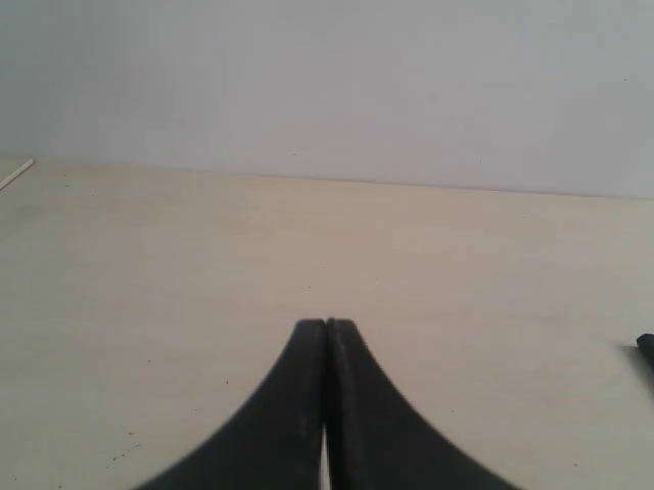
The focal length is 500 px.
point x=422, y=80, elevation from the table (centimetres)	14.8
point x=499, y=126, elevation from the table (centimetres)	9.5
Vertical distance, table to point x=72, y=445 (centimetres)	0.0
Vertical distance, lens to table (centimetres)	29.2
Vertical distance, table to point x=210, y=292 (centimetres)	0.0
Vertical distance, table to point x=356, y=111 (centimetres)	10.3
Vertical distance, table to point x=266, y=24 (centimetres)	20.1
